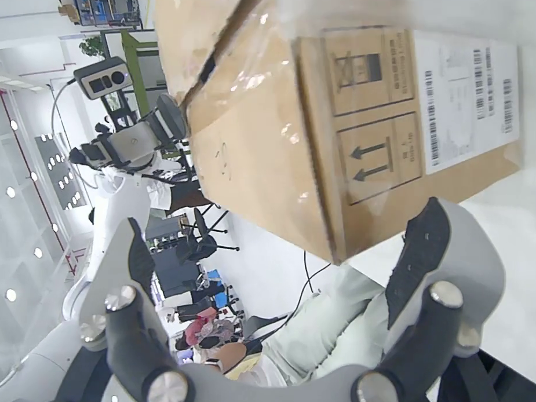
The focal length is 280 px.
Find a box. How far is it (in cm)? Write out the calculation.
Location: (323, 141)
Edge pixels: (324, 257), (379, 26)
Span in pixels = sqrt((379 - 324)**2 + (257 - 26)**2) = 237 px
Actual span ~ 10.2 cm
Depth = focal length * actual span / span in pixels = 280 * 10.2 / 237 = 12.1 cm
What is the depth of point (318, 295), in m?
0.828
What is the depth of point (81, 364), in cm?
7.1
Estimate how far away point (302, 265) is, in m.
1.950
